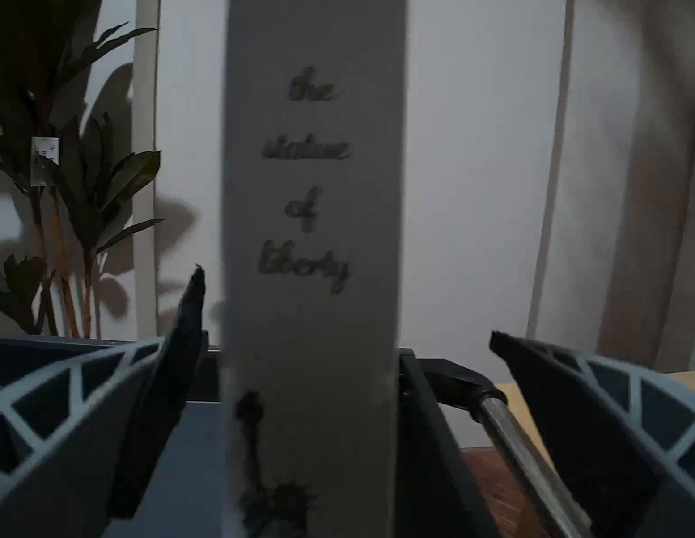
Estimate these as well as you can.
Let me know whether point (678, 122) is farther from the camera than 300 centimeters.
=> No
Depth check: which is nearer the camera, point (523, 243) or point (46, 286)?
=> point (46, 286)
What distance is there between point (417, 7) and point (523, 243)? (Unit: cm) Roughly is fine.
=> 82
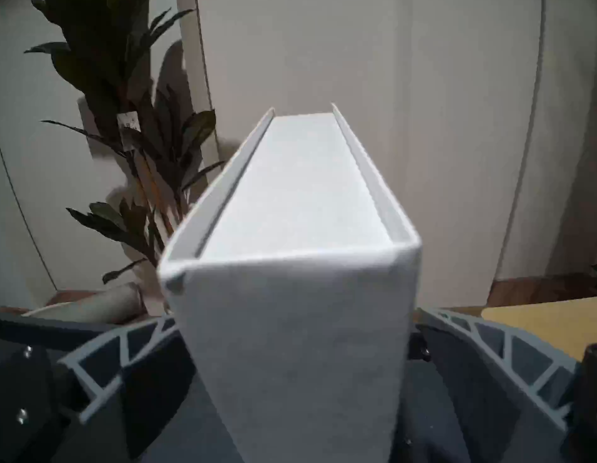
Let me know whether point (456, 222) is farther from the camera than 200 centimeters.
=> No
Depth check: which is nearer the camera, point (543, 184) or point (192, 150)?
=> point (192, 150)
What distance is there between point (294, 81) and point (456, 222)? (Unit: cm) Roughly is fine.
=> 92
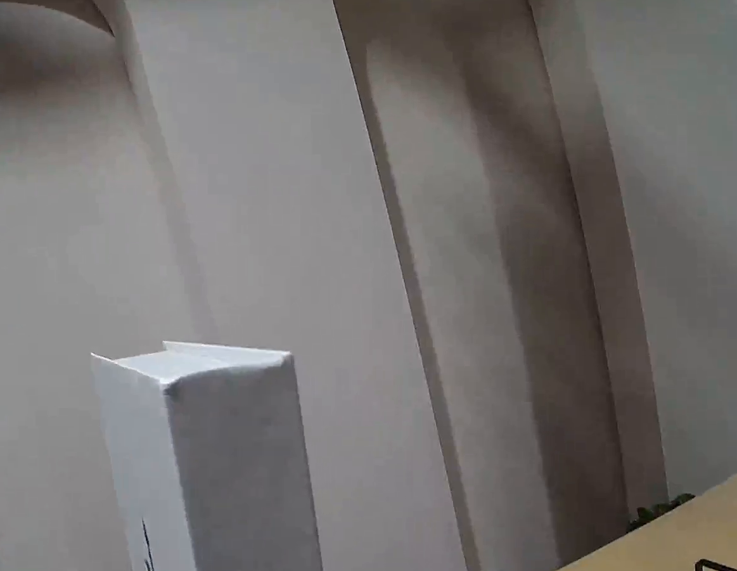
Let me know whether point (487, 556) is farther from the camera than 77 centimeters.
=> Yes
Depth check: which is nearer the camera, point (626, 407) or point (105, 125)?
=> point (105, 125)
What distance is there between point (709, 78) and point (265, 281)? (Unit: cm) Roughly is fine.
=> 174
